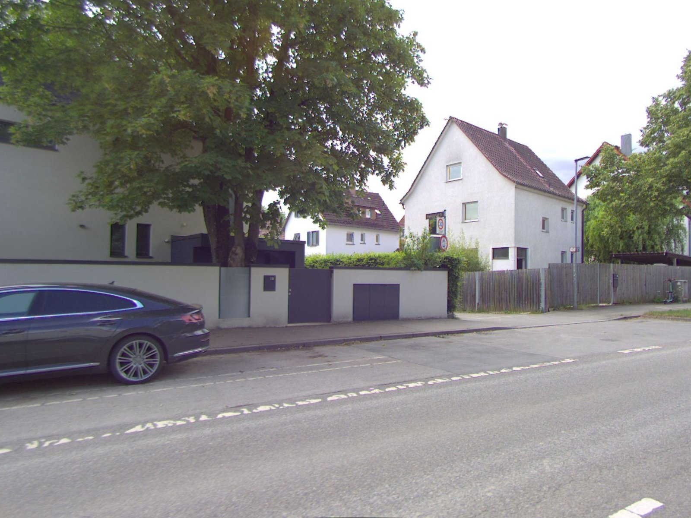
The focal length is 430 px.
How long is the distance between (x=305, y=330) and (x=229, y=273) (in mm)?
2615

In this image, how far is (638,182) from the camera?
1707 cm

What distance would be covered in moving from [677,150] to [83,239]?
21478 mm

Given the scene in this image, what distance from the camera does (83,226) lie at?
45.4ft

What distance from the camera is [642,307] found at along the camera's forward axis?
16346 millimetres

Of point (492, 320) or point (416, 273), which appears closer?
point (492, 320)

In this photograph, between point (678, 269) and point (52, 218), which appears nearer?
point (52, 218)

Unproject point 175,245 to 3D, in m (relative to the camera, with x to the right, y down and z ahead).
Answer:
(-5.75, -0.44, 14.68)

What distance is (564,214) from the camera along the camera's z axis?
27.2m

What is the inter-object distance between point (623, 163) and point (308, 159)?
1599cm

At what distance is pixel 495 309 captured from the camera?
18951 mm

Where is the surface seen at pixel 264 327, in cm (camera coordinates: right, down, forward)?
(-203, 166, 1068)

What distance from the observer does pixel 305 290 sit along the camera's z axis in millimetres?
12174

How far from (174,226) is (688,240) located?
35196 millimetres

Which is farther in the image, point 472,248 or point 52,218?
point 472,248

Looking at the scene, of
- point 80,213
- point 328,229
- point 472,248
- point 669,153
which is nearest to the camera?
point 80,213

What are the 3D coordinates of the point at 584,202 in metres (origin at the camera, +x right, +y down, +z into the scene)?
(17.64, -3.99, 30.80)

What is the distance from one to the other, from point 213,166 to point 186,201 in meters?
0.86

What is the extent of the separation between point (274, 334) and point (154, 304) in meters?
3.76

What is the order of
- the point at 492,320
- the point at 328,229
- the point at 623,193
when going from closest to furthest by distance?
the point at 492,320
the point at 623,193
the point at 328,229

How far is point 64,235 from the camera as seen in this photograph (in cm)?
1353

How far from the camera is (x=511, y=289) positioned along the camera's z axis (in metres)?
18.7

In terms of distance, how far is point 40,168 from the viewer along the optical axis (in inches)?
519
